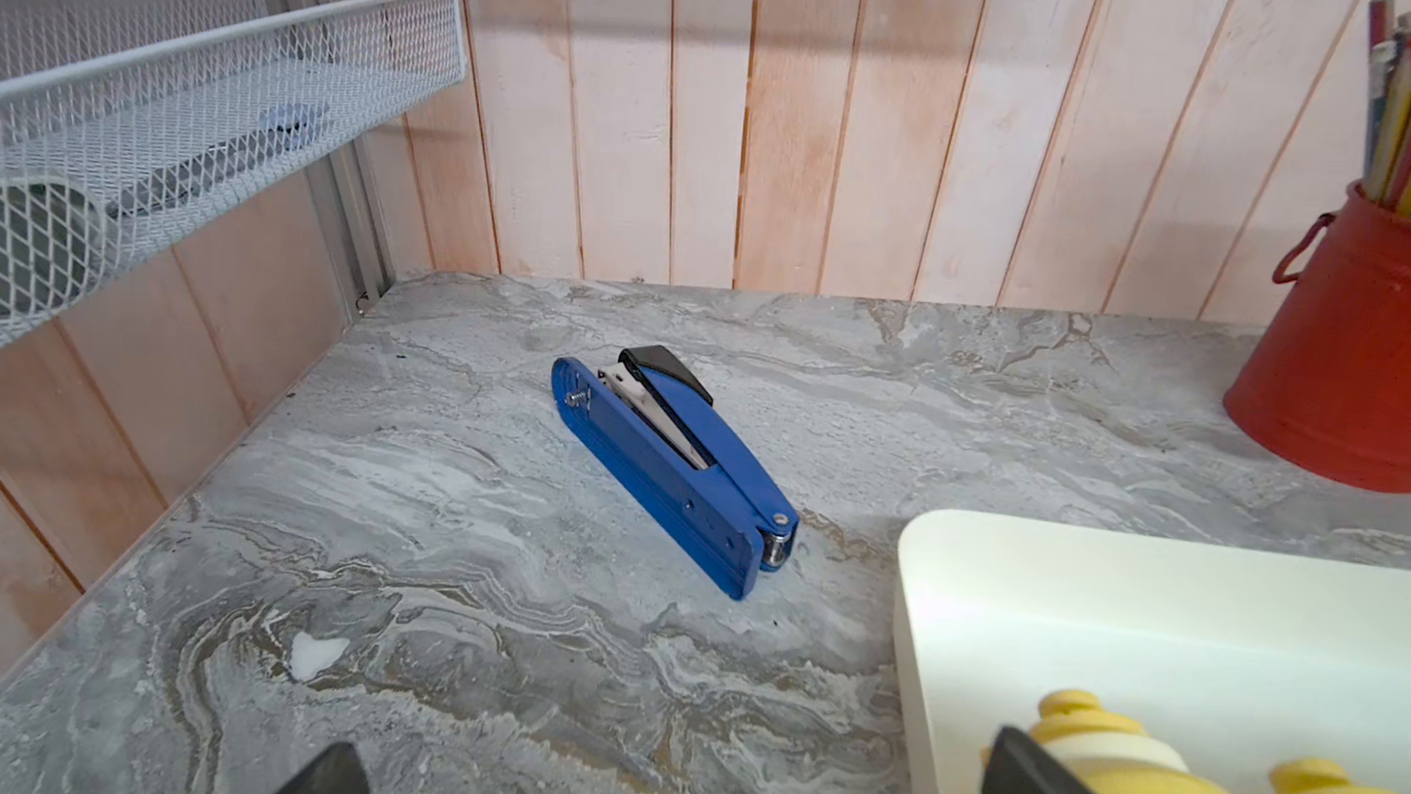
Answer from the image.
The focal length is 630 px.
Width-wise, the blue stapler comes in at 5cm.
The vector from the cream storage box at [1154, 606] to the blue stapler at [673, 471] has a length of 19cm.
